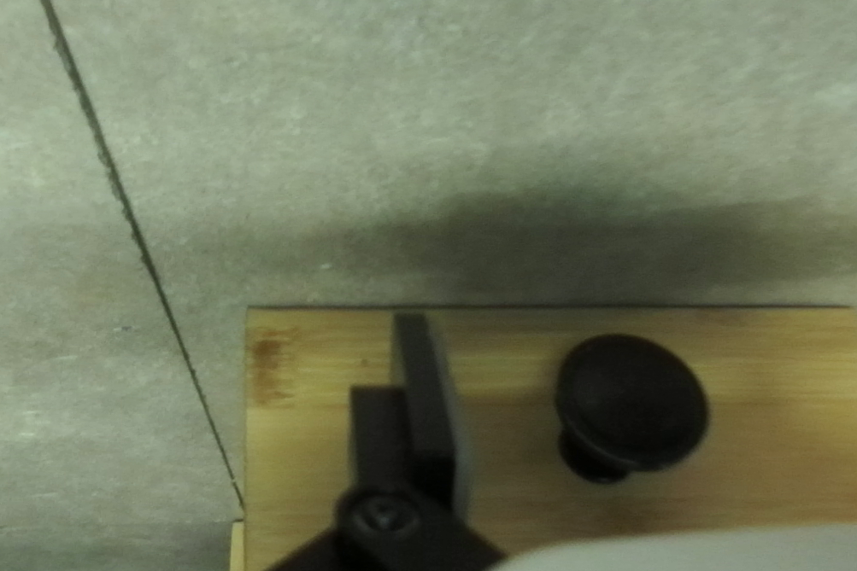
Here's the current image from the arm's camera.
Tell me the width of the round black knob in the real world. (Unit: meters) roughly 0.030 metres
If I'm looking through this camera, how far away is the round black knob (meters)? Around 0.183 metres.
